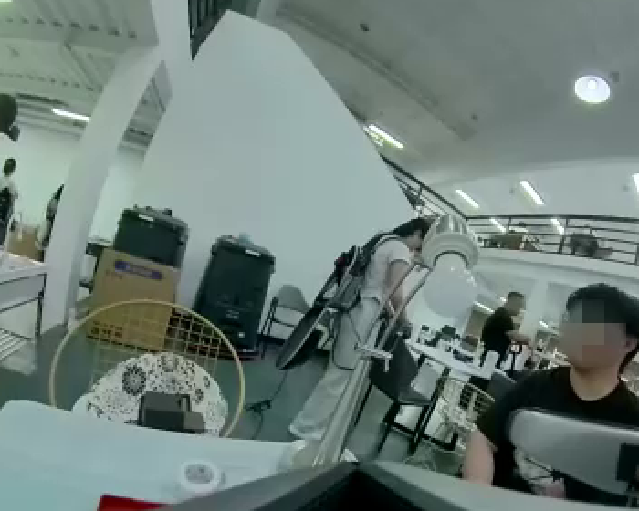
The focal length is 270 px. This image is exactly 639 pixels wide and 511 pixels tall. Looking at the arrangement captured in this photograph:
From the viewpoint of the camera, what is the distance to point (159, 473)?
27.0cm

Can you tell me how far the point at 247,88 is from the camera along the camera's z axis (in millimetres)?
3025

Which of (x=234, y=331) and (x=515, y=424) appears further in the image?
(x=234, y=331)

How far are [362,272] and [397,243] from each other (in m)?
0.258

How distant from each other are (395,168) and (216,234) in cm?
382.3

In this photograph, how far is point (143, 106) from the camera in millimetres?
3555

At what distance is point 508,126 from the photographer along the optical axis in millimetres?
4715

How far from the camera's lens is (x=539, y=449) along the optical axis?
0.090 metres

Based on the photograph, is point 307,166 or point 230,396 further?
point 307,166

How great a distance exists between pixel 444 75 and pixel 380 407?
586.8 centimetres

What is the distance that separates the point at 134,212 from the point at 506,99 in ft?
19.435

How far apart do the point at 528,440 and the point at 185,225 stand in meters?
2.590

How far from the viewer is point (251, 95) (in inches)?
119.68

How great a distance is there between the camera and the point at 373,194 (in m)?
3.544

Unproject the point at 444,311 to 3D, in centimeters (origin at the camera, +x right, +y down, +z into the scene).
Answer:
(11.2, 4.7, 22.8)

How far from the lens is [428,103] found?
18.240 feet

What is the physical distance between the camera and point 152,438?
33.0 cm

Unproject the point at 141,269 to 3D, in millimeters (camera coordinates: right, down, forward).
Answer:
(-1335, 49, 1946)

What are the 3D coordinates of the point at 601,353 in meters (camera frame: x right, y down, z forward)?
(0.724, 0.206, 0.468)

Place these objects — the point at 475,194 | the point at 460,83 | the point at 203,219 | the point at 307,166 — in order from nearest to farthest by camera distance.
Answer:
the point at 203,219 < the point at 307,166 < the point at 460,83 < the point at 475,194

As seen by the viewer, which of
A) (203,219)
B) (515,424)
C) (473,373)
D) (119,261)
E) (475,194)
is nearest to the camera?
(515,424)

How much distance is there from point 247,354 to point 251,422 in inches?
35.67

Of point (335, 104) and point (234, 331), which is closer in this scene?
point (234, 331)
